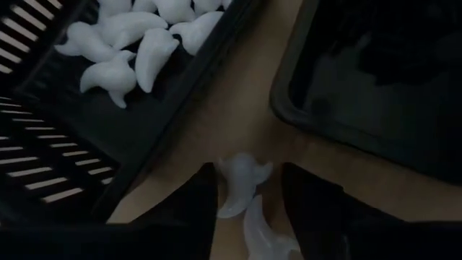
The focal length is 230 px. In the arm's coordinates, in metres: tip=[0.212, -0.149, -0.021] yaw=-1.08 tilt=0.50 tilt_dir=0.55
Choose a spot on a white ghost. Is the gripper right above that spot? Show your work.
White ghost: pixel (244, 173)
Spot straight below the gripper: (254, 173)
Offset right in the image ≈ -0.004 m
Offset up in the image ≈ 0.000 m
Image right, in the arm's axes = (cos(yaw), sin(yaw)) = (cos(-1.08), sin(-1.08)) = (0.471, -0.882)
Image up, in the arm's axes = (-sin(yaw), cos(yaw)) = (0.882, 0.471)
Move = offset right × image right + offset up × image up = -0.004 × (0.471, -0.882) + 0.000 × (0.882, 0.471) = (-0.002, 0.004) m
Target = tip + move = (0.212, -0.149) + (-0.002, 0.004) = (0.210, -0.145) m
Distance to move = √((-0.002)² + 0.004²) = 0.004 m
Lined up (within 0.02 m)? 0.004 < 0.02, so yes
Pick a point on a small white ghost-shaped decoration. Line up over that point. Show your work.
Small white ghost-shaped decoration: pixel (111, 75)
Spot straight below the gripper: (254, 173)
Offset right in the image ≈ -0.061 m
Offset up in the image ≈ 0.041 m
Image right, in the arm's axes = (cos(yaw), sin(yaw)) = (cos(-1.08), sin(-1.08)) = (0.471, -0.882)
Image up, in the arm's axes = (-sin(yaw), cos(yaw)) = (0.882, 0.471)
Move = offset right × image right + offset up × image up = -0.061 × (0.471, -0.882) + 0.041 × (0.882, 0.471) = (0.007, 0.073) m
Target = tip + move = (0.212, -0.149) + (0.007, 0.073) = (0.219, -0.076) m
Distance to move = √(0.007² + 0.073²) = 0.073 m
Lined up before moving (within 0.02 m)? 0.073 ≥ 0.02, so no
